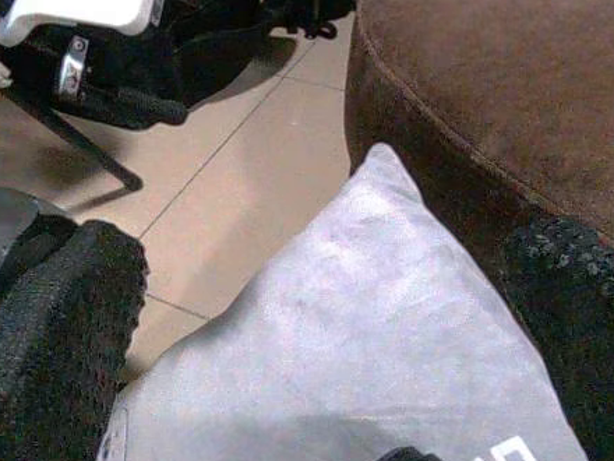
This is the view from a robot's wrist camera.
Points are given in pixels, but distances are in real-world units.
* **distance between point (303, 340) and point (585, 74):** 0.24 m.
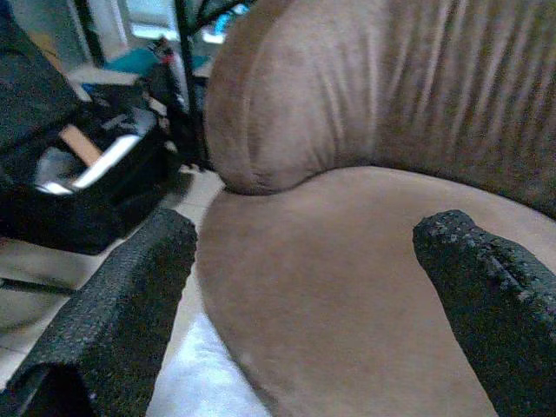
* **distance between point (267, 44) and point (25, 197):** 0.74 m.
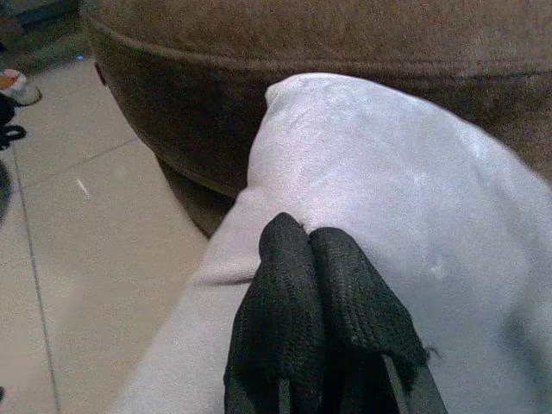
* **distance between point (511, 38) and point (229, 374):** 0.21 m.
